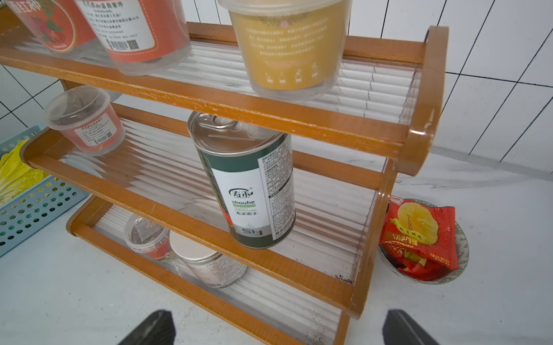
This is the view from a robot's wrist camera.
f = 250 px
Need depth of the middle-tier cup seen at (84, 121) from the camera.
0.331 metres.
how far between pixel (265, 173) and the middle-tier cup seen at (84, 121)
0.294 metres.
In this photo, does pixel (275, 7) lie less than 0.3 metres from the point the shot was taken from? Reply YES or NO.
YES.
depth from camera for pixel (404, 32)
0.418 metres.
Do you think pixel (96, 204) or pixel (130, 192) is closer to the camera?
Pixel (130, 192).
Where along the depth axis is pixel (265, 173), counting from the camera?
0.180 metres.
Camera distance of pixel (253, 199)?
0.194 metres.
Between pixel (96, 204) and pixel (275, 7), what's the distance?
0.513 metres.
